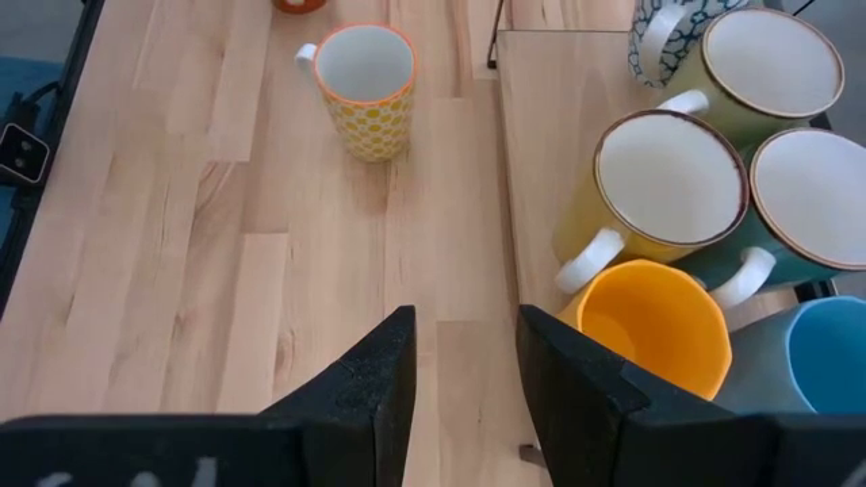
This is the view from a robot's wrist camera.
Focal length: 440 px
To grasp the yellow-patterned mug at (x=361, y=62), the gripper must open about 83 millimeters.
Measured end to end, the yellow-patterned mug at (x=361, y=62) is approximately 117 millimeters.
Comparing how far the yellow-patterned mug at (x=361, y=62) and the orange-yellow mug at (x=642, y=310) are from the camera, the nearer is the orange-yellow mug.
